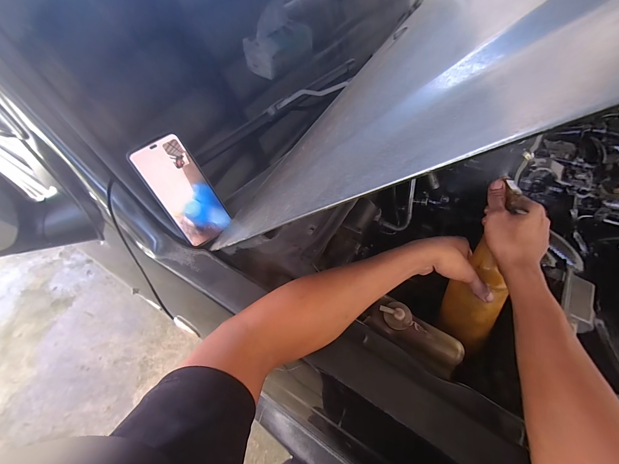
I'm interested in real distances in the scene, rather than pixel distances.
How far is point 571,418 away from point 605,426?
0.92 inches

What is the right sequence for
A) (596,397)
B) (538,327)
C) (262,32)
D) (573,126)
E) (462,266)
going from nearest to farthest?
(596,397) < (538,327) < (462,266) < (262,32) < (573,126)

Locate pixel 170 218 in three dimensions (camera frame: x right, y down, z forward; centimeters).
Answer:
(-21.0, -2.0, 41.1)

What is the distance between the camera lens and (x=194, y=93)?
5.220ft

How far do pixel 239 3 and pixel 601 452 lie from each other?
2.453m

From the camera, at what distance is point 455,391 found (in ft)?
1.236

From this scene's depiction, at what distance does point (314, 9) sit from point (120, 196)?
3.001 ft

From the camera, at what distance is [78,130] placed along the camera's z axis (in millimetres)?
393

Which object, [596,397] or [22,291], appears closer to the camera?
[596,397]

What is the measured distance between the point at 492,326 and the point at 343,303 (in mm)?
309

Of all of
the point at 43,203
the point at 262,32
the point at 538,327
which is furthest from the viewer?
the point at 262,32

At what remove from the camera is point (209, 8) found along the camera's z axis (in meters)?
1.738

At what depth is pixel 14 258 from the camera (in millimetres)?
1686

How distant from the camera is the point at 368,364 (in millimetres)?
352

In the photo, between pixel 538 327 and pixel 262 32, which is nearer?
pixel 538 327

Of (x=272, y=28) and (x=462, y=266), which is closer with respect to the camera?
(x=462, y=266)

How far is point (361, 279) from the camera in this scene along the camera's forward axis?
33.3cm

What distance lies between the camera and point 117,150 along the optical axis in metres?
0.439

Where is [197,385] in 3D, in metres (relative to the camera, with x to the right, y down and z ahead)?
(-0.088, 0.122, 0.215)

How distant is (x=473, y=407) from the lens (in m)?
0.364

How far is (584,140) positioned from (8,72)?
4.028 feet

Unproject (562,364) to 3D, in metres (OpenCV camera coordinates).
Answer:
(0.274, 0.144, 0.294)

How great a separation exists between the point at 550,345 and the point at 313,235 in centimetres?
32.8
